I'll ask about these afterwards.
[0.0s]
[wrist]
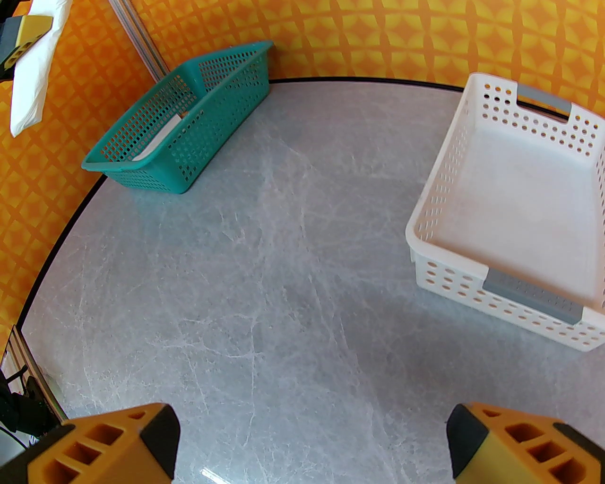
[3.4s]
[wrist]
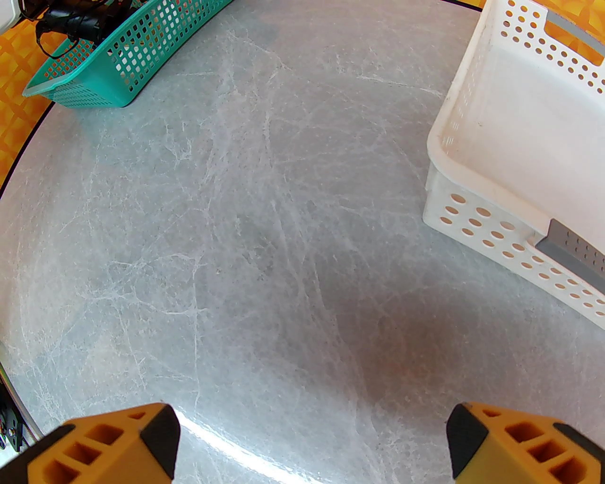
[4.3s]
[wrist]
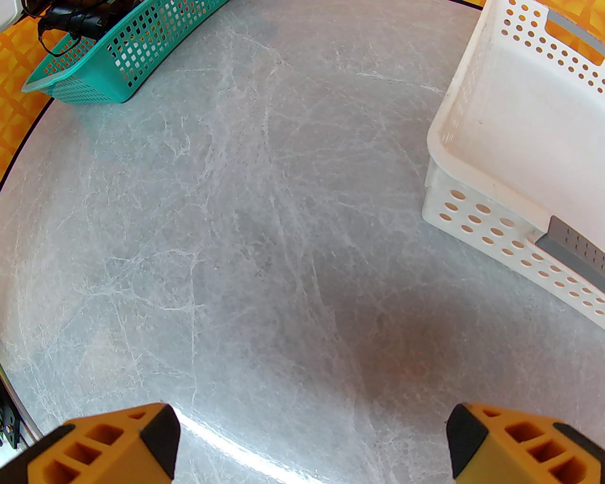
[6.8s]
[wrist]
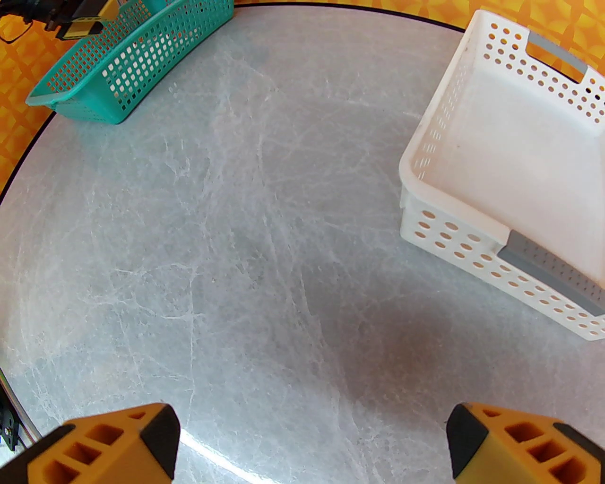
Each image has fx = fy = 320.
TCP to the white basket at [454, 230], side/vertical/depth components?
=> right by 8.2 centimetres, up by 2.4 centimetres, forward by 9.8 centimetres
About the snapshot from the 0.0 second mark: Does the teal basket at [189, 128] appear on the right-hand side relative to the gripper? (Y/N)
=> N
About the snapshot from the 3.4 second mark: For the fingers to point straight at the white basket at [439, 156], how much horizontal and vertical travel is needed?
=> right by 5.4 centimetres, up by 6.9 centimetres
